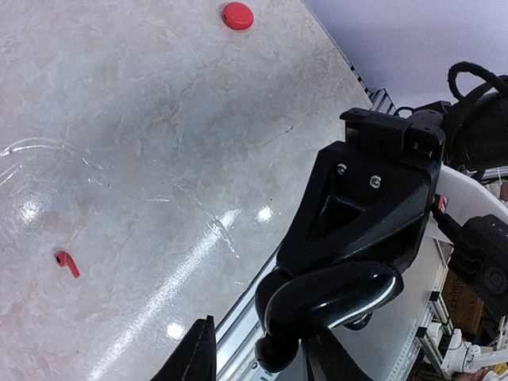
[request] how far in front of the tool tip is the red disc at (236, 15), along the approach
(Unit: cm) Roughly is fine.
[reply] about 37 cm
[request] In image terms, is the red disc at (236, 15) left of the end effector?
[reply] yes
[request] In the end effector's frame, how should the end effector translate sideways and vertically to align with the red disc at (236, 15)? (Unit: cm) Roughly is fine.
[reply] 3 cm left, then 16 cm up
